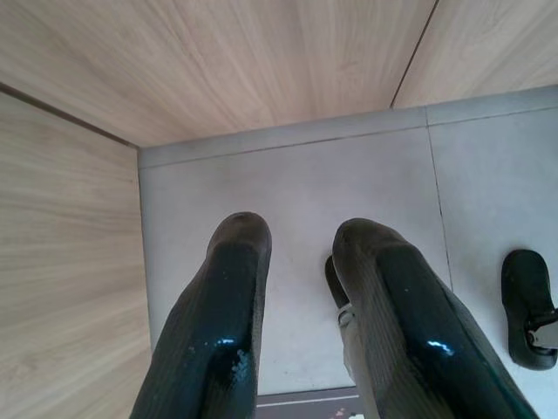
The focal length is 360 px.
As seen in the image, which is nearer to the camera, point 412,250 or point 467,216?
point 412,250

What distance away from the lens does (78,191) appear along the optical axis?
0.516m

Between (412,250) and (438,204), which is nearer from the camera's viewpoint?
(412,250)

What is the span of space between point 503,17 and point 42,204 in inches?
22.74

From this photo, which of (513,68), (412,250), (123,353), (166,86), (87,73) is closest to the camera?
(412,250)

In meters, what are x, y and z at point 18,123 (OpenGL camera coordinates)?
(-0.321, 0.103, -0.426)

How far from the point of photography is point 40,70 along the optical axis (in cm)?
36.7

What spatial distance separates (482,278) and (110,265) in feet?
2.075

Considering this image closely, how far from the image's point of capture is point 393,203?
2.112ft

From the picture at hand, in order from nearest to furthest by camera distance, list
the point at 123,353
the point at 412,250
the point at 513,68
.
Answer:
the point at 412,250, the point at 513,68, the point at 123,353

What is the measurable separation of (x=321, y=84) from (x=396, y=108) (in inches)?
7.95

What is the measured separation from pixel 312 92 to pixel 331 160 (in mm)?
176

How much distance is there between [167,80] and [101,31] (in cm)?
11.1

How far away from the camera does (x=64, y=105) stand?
45.5 centimetres

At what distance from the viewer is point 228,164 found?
2.269 ft

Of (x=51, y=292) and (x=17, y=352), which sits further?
(x=51, y=292)

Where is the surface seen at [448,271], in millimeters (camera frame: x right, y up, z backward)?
(294, -111, -620)

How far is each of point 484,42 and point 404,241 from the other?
0.444 metres

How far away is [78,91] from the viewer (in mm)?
422

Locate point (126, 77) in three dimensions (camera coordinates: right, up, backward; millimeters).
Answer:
(-179, 150, -403)

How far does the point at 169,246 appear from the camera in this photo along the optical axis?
2.298 ft

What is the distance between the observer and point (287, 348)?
65.0 cm

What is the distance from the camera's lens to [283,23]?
13.15 inches
